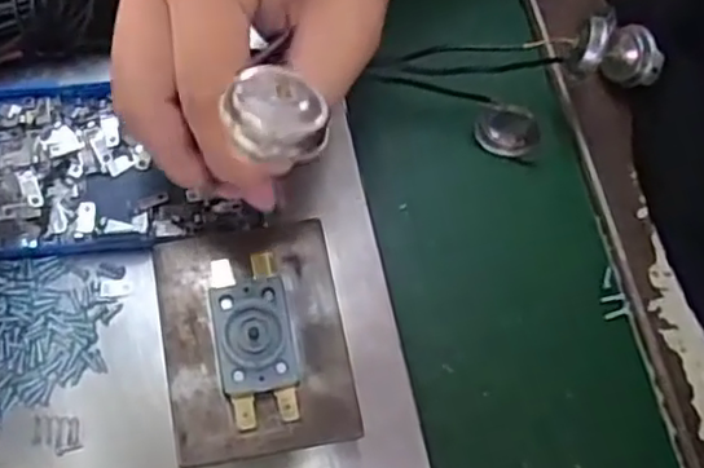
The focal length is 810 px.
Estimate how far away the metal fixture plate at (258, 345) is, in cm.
28.9
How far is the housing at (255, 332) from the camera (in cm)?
28.3
